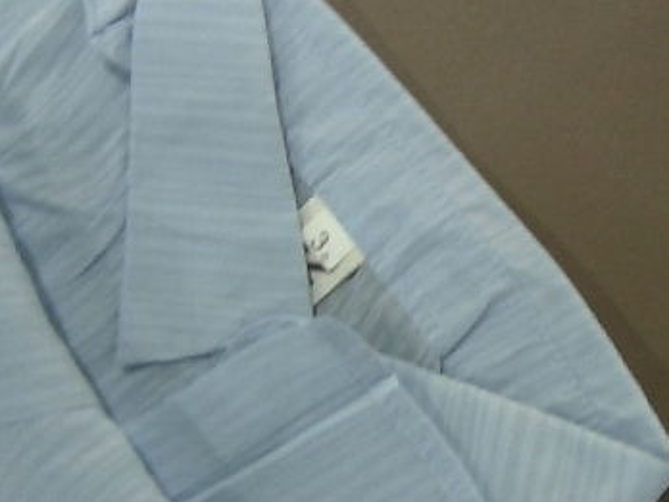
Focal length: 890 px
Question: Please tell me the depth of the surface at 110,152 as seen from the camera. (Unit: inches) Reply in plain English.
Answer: The camera is separated from the surface at 110,152 by 11.0 inches.

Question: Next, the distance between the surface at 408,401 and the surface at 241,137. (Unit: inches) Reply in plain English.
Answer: A straight line from the surface at 408,401 to the surface at 241,137 would be 3.6 inches long.

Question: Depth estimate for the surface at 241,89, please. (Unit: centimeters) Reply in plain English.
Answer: From where the picture was taken, the surface at 241,89 is about 26.7 centimeters away.

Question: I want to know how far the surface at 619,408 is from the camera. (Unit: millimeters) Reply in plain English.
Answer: The surface at 619,408 is at a depth of 237 millimeters.

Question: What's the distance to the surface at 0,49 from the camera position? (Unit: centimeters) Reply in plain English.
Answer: Seen from the camera, the surface at 0,49 lies at a depth of 29.3 centimeters.

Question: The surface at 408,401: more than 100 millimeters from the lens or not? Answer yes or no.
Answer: yes

